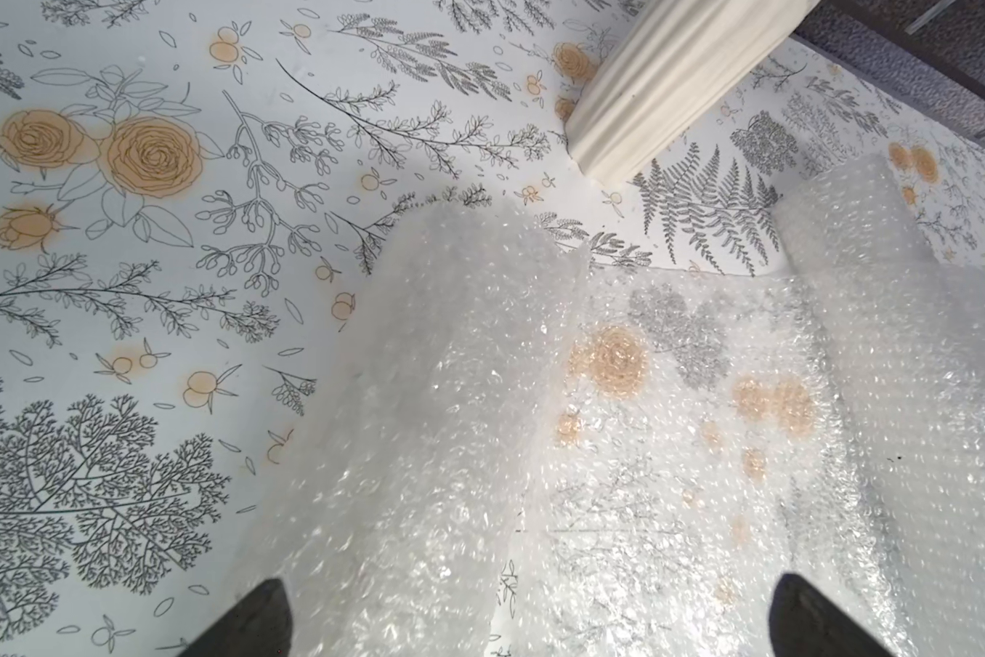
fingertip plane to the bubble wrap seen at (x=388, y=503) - 5.9 centimeters
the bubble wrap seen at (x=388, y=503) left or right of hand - left
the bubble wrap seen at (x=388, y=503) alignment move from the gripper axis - left 4.5 centimeters, down 3.8 centimeters
